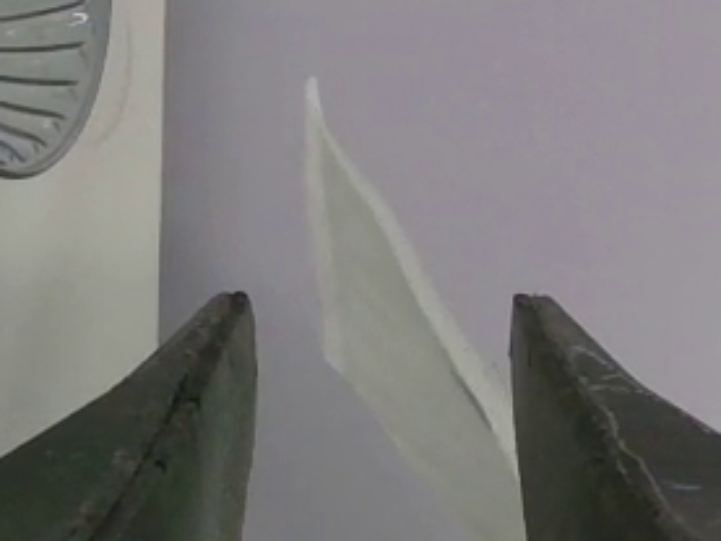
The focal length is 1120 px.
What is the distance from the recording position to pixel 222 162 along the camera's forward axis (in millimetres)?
897

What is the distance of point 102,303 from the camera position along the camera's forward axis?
75.4 centimetres

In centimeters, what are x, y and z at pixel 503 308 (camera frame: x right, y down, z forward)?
(11.1, 2.8, 86.5)

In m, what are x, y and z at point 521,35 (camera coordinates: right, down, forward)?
(0.124, -0.181, 0.842)

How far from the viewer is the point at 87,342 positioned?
2.426 feet

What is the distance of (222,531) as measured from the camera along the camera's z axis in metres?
0.114

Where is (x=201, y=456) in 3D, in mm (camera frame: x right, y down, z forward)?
(-14, 16, 101)

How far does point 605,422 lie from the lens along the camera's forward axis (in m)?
0.097

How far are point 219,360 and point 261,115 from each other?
0.785 metres

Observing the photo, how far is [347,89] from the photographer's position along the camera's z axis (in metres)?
0.873

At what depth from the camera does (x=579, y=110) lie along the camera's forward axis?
839mm

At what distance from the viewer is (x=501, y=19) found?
845 millimetres

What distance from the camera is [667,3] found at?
81.9 cm

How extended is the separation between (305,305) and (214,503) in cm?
79.0
